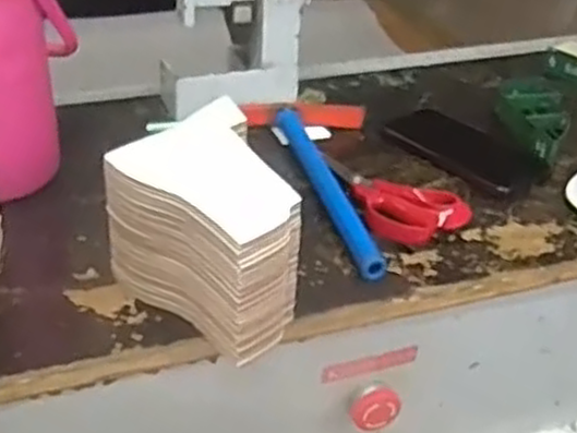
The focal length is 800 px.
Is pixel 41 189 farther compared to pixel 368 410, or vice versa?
pixel 41 189

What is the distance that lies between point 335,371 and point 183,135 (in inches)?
8.37

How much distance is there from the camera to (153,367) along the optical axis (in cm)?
54.3

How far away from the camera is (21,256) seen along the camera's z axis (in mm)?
622

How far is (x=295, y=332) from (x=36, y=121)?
301 mm

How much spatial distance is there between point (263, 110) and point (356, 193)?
18.3 cm

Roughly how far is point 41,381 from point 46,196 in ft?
0.741

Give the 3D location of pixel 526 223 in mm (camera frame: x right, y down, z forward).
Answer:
(204, 6, 686)

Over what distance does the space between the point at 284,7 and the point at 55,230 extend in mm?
332

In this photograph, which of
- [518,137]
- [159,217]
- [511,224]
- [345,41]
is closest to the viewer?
[159,217]

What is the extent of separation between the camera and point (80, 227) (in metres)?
0.658

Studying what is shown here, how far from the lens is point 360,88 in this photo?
3.067 ft

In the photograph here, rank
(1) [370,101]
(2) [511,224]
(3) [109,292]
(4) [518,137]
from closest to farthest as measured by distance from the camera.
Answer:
(3) [109,292]
(2) [511,224]
(4) [518,137]
(1) [370,101]

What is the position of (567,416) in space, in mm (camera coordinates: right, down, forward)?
(269, 192, 772)

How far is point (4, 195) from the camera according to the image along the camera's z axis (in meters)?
0.675

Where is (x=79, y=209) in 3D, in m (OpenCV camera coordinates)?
(-0.179, -0.006, 0.686)

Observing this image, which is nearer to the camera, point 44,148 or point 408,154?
point 44,148

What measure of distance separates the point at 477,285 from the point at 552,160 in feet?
0.702

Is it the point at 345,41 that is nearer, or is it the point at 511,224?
the point at 511,224

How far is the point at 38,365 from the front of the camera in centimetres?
52.6

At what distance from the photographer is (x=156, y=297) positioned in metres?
0.563

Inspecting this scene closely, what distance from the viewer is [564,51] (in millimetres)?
975

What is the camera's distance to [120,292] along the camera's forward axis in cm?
58.7
